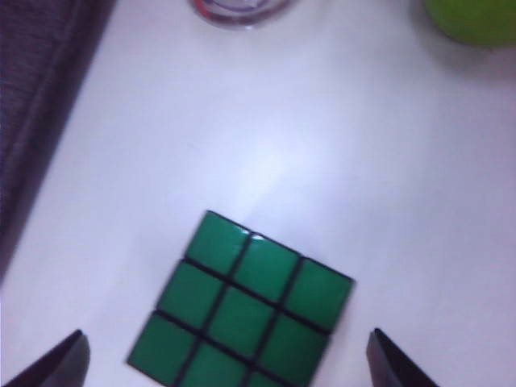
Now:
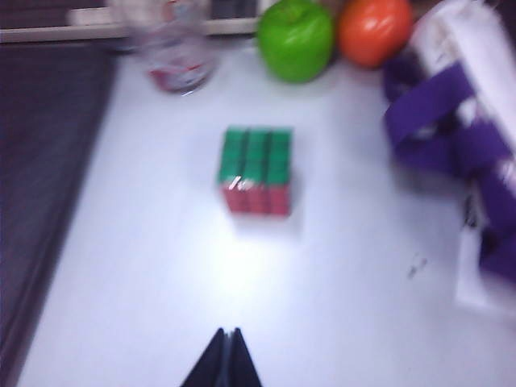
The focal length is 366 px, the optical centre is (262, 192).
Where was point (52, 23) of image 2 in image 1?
out of view
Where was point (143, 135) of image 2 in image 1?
[148, 109]
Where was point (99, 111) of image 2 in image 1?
[74, 44]
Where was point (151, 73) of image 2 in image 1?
out of view
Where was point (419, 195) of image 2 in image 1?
out of view
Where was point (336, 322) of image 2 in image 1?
out of view
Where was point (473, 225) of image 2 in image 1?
out of view
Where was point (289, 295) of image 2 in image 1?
out of view
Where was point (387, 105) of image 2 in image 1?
out of view
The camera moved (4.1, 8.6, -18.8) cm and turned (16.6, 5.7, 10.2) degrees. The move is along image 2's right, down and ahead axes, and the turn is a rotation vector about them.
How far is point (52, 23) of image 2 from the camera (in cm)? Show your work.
Match in image 1: out of view, so can't triangulate
Estimated depth ~ 43.0 cm
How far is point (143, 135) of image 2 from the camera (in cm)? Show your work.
Match in image 1: (148, 109)
Lens distortion: small
Without the rotation = (148, 109) rotated by (-16.6, -5.7, -10.2) degrees = (105, 240)
Parallax in y = 240 - 135 = 105 px
Pixels from centre = 240 - 192 = 48 px
Depth = (focal length * move down - pixels from centre * move ahead) / parallax = (366 * 8.6 - 48 * (-18.8)) / 105 = (3147.6 - (-902.4)) / 105 = 4050 / 105 = 38.6 cm
